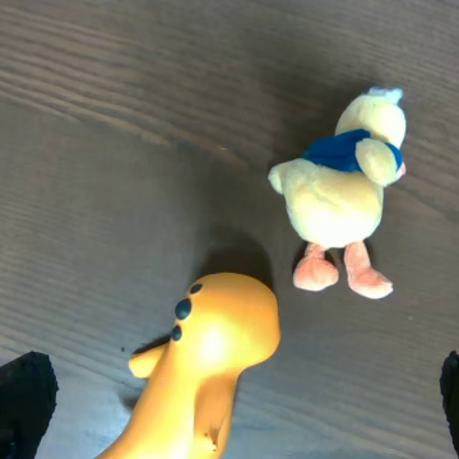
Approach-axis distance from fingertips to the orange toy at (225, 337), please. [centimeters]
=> About 11.9 cm.
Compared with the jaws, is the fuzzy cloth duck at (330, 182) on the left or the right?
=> Right.
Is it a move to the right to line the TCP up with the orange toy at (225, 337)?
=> No.
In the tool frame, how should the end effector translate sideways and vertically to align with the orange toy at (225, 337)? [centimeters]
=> Left 1.1 cm and down 9.1 cm.
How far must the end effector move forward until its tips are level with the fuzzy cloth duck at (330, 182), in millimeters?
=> About 176 mm.
